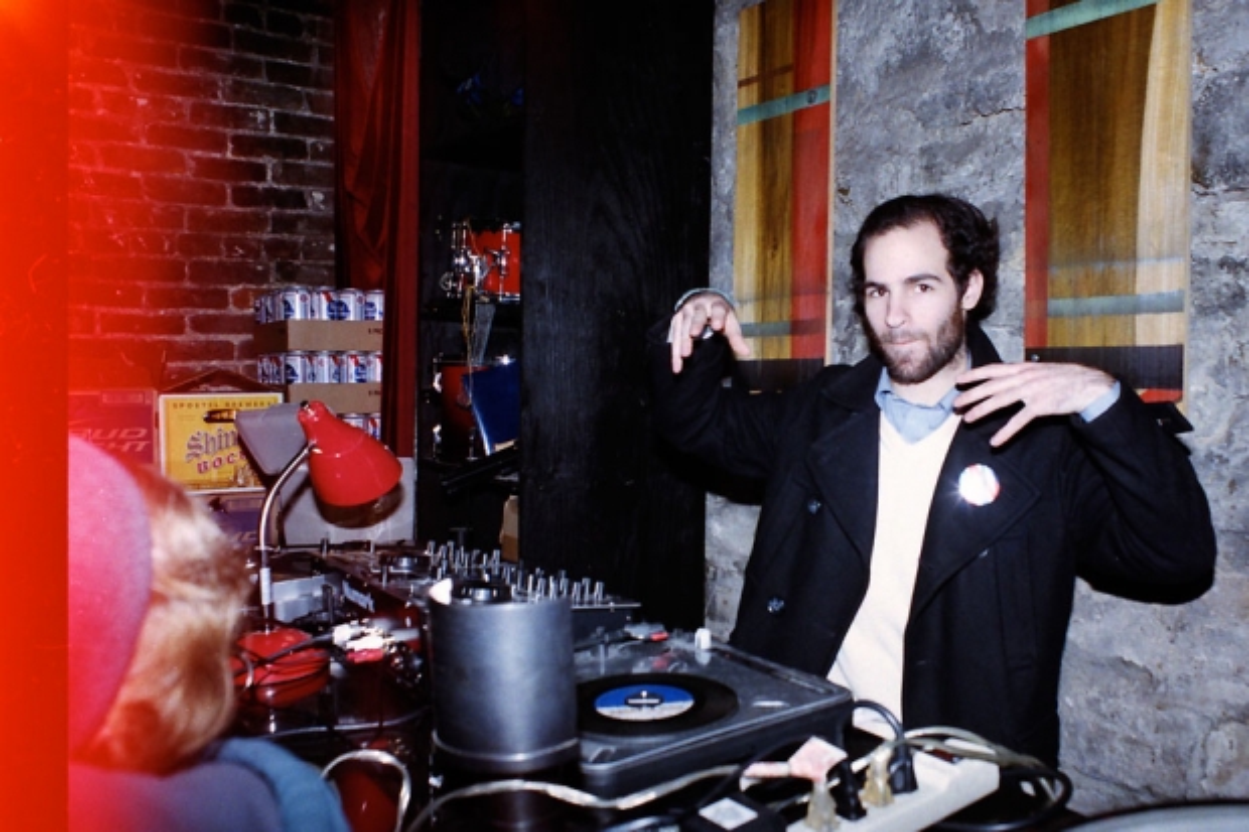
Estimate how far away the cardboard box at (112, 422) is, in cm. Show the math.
Endpoints: (68, 426), (155, 426)
True size: about 29.0 cm
Apparent size = 155 - 68 = 87 px
Focal length: about 980 px
Depth = focal length * true size / apparent size = 980 * 29.0 / 87 = 326.7 cm
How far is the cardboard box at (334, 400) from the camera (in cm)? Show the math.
Endpoints: (286, 399), (381, 398)
True size: about 34.3 cm
Apparent size = sqrt((381 - 286)^2 + (399 - 398)^2) = 95 px
Depth = focal length * true size / apparent size = 980 * 34.3 / 95 = 353.8 cm
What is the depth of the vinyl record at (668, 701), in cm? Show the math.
Endpoints: (577, 705), (738, 705)
True size: about 18.6 cm
Apparent size = 738 - 577 = 161 px
Depth = focal length * true size / apparent size = 980 * 18.6 / 161 = 113.2 cm
